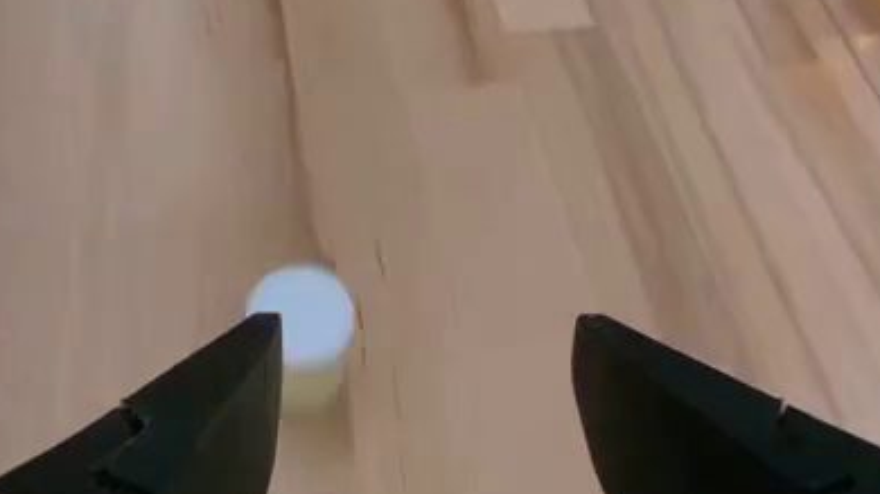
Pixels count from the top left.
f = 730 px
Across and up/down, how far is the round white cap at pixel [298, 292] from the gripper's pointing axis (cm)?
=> left: 3.0 cm and down: 2.9 cm
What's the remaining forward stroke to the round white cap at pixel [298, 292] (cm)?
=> approx. 7.4 cm
